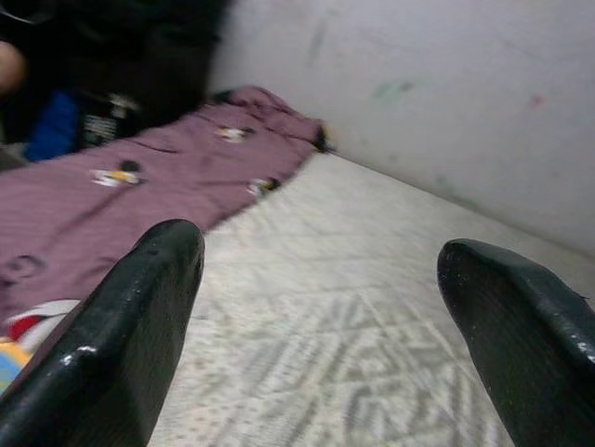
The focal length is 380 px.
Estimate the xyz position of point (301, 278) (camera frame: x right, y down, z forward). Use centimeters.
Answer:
(0.2, 10.8, 72.5)

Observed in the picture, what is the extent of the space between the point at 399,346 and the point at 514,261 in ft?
1.995

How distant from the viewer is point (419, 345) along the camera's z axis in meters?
0.652

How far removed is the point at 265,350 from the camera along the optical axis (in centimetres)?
56.1

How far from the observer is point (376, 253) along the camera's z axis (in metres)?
0.872

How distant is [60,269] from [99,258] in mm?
52

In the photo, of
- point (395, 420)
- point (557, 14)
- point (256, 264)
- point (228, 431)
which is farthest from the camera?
point (557, 14)

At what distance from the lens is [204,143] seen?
1.065 metres

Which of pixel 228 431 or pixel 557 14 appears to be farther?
pixel 557 14

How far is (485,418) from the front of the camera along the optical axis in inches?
21.89

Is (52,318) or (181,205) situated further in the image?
(181,205)

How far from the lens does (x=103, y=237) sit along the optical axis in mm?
637

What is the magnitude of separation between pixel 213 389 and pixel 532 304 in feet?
1.620

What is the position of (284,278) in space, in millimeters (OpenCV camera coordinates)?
(-32, 107, 713)

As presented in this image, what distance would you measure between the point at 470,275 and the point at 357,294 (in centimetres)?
65.7

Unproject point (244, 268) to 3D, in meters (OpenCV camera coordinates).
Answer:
(-0.106, 0.087, 0.708)

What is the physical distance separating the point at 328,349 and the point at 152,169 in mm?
600

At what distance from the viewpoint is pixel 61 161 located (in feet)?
2.766

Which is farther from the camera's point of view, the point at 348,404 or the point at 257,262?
the point at 257,262

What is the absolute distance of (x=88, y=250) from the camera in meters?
0.596

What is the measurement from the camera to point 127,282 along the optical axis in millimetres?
67

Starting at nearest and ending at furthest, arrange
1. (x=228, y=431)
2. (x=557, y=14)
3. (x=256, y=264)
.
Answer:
(x=228, y=431)
(x=256, y=264)
(x=557, y=14)

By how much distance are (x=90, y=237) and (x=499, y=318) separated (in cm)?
68.1
